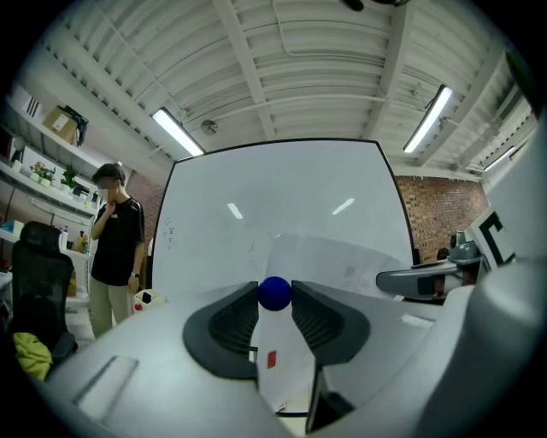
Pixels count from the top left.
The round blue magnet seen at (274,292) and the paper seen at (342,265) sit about 37.4 centimeters from each other.
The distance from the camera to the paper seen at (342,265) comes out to 37.7 centimeters.
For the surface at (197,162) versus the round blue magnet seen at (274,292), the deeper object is the surface at (197,162).
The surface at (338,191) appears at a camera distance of 46.0 centimeters.
